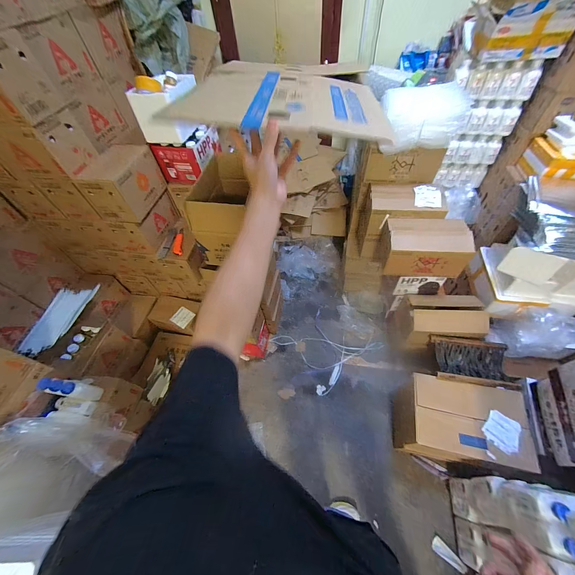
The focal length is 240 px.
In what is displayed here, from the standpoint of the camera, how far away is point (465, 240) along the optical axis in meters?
1.021

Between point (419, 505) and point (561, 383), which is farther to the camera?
point (419, 505)

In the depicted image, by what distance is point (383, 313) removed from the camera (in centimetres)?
164.4

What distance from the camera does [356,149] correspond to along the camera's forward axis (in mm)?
1901

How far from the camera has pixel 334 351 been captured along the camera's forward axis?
5.045ft

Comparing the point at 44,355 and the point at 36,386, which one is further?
the point at 44,355

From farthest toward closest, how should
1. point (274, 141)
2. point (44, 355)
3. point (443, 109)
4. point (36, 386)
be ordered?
point (443, 109) > point (44, 355) > point (36, 386) > point (274, 141)

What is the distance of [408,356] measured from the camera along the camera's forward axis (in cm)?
123.7

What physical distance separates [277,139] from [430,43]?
2.000m

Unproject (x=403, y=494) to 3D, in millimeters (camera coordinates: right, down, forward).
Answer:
(543, 969, 1142)

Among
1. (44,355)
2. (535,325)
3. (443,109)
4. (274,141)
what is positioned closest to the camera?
(274,141)

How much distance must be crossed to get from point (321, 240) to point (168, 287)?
1.118m

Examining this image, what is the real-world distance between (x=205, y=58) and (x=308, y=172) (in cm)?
85.4

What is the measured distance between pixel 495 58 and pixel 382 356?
1.514 meters

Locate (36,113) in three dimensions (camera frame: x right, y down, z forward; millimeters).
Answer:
(-771, -534, 751)

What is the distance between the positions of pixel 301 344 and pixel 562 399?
1.140 meters

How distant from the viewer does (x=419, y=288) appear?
1.262 meters

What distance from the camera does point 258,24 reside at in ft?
5.233

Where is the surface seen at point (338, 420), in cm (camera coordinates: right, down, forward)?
(28.2, 73.4, 134.9)

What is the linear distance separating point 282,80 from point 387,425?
152.5 cm

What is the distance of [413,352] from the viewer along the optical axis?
122.4 cm

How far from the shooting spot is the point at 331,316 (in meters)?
1.659
